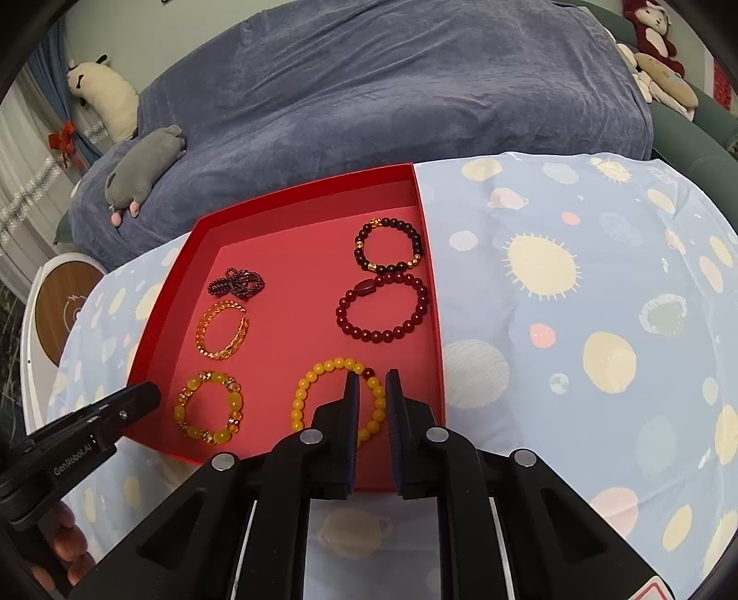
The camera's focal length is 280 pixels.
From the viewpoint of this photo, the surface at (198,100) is 0.848 metres away.
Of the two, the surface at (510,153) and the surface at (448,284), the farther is the surface at (510,153).
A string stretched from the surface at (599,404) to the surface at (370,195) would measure 0.254 metres.
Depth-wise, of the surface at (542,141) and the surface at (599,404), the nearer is the surface at (599,404).
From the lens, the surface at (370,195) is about 0.254 metres away.
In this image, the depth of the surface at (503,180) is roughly 0.255 metres.
